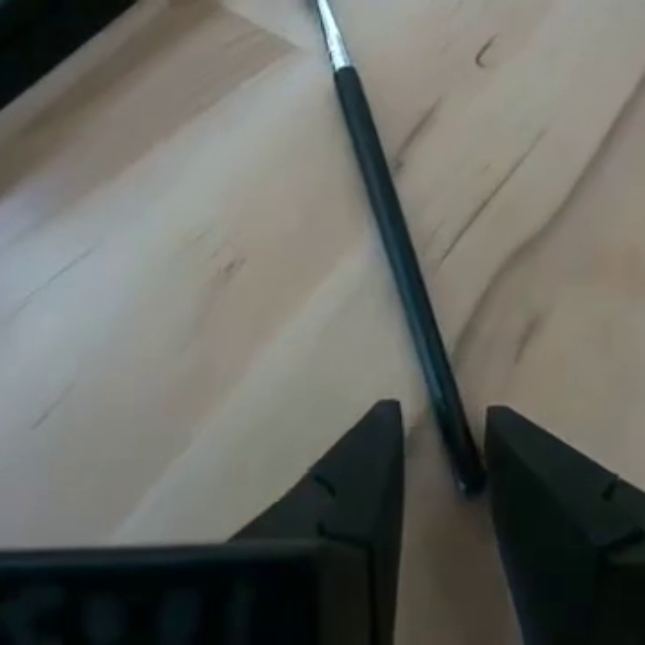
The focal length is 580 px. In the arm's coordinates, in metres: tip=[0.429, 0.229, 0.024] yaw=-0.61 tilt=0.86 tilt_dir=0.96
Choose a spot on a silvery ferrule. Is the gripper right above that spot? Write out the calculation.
Silvery ferrule: pixel (339, 42)
Spot straight below the gripper: (450, 433)
Gap right in the image ≈ -0.025 m
Gap up in the image ≈ 0.103 m
Image right, in the arm's axes = (cos(yaw), sin(yaw)) = (cos(-0.61), sin(-0.61)) = (0.820, -0.573)
Image up, in the arm's axes = (-sin(yaw), cos(yaw)) = (0.573, 0.820)
Move = gap right × image right + gap up × image up = -0.025 × (0.820, -0.573) + 0.103 × (0.573, 0.820) = (0.039, 0.099) m
Target = tip + move = (0.429, 0.229) + (0.039, 0.099) = (0.468, 0.328) m
Length of the move = √(0.039² + 0.099²) = 0.106 m
Lined up (within 0.02 m)? 0.106 ≥ 0.02, so no
